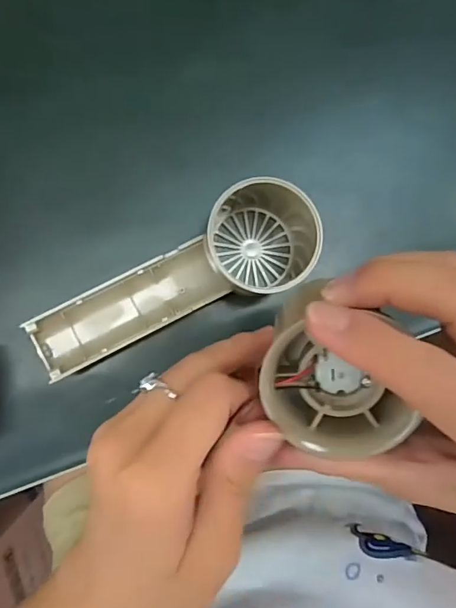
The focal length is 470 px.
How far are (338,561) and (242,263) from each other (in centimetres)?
19.0

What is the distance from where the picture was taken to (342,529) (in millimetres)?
309

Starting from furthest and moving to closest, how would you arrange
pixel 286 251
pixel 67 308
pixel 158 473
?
pixel 286 251
pixel 67 308
pixel 158 473

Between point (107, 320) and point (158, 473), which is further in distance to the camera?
point (107, 320)

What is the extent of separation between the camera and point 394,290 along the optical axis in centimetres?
14.4

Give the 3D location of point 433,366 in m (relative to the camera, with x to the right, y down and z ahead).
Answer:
(0.058, 0.018, 0.134)

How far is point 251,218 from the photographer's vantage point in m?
0.284

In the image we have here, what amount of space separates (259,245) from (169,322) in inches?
2.98

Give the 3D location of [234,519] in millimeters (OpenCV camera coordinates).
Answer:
(2, 77, 170)

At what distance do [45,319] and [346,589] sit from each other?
8.91 inches

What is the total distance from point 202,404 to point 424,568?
0.188 m

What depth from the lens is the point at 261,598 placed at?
0.281m

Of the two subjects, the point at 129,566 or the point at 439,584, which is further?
the point at 439,584

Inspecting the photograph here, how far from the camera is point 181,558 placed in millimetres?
160

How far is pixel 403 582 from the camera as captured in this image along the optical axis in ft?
0.854

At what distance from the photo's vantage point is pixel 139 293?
0.838 feet

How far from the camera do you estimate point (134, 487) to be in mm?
153

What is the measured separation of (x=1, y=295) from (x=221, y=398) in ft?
0.588

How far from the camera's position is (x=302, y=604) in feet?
0.890

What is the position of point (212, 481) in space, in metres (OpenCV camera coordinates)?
(-0.005, 0.063, 0.167)

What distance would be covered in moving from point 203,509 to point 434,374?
3.60 inches

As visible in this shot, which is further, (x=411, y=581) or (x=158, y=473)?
(x=411, y=581)

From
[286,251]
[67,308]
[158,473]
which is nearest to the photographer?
[158,473]
